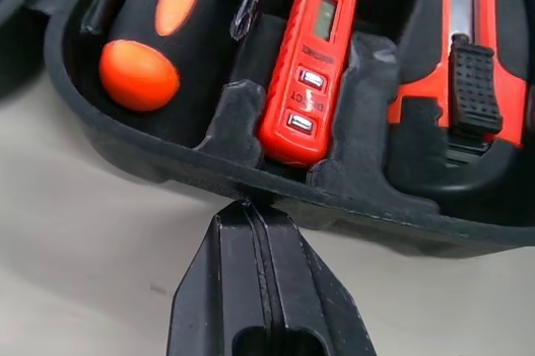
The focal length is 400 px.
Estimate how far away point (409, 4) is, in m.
0.12
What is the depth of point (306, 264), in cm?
7.0
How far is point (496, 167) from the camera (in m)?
0.10
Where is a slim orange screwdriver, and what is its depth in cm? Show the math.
Location: (315, 62)
Edges: (280, 48), (345, 61)
Apparent span = √((345 - 280)² + (61 - 48)²) = 66 px
Actual span ≈ 1.8 cm
Depth = focal length · actual span / apparent span = 400 · 1.8 / 66 = 10.9 cm
